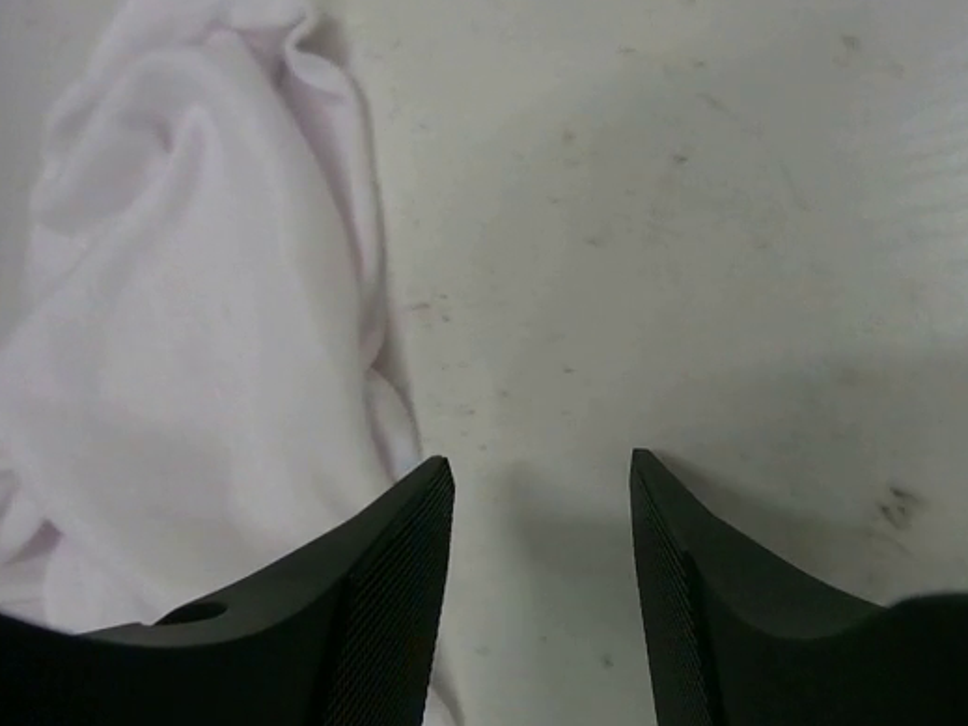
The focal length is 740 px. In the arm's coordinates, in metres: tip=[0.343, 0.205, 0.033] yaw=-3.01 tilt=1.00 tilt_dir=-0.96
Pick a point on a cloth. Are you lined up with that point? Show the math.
Cloth: at (185, 405)
Spot straight below the gripper: (574, 461)
Error right in the image ≈ -0.116 m
Error up in the image ≈ 0.010 m
Image right, in the arm's axes = (cos(yaw), sin(yaw)) = (cos(-3.01), sin(-3.01)) = (-0.991, -0.131)
Image up, in the arm's axes = (-sin(yaw), cos(yaw)) = (0.131, -0.991)
Move = error right · image right + error up · image up = -0.116 · (-0.991, -0.131) + 0.010 · (0.131, -0.991) = (0.116, 0.005) m
New position = tip + move = (0.343, 0.205) + (0.116, 0.005) = (0.459, 0.210) m
Distance to move = √(0.116² + 0.005²) = 0.116 m
Lined up (within 0.02 m)? 0.116 ≥ 0.02, so no
